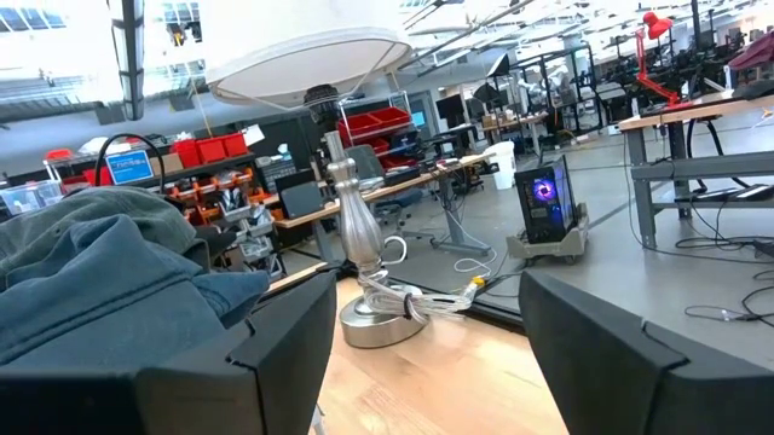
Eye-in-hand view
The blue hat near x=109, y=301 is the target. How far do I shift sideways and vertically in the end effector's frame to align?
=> 0.153 meters left and 0.052 meters down
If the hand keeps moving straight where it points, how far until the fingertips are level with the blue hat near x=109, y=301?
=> 0.073 meters
